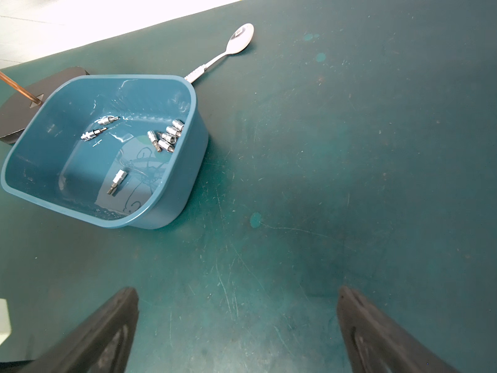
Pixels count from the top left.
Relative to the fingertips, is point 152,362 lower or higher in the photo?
lower
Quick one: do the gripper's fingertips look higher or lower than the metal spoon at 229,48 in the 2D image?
lower
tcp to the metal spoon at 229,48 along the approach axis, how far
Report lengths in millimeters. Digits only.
322
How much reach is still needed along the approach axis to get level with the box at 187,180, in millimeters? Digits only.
145
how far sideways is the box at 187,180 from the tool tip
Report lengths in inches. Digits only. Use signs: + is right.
-1.9
